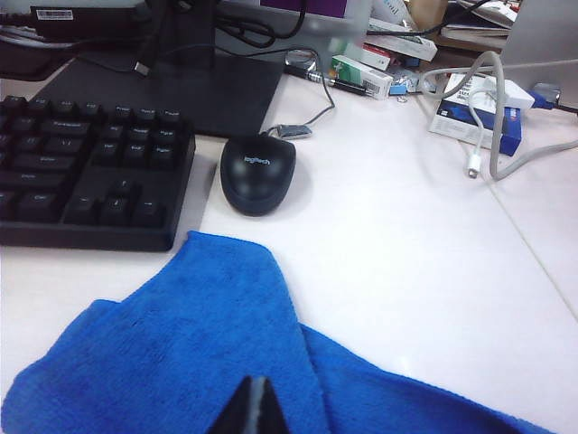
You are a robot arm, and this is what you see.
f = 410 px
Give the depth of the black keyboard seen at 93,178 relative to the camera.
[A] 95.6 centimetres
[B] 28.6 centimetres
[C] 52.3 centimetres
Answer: B
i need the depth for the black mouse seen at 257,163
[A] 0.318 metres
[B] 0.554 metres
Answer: A
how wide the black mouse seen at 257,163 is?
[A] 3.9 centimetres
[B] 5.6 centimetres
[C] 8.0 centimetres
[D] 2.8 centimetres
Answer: B
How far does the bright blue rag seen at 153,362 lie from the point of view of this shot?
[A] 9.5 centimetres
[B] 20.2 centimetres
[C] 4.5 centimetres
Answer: B
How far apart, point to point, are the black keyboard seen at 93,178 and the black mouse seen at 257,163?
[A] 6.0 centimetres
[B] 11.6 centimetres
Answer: B
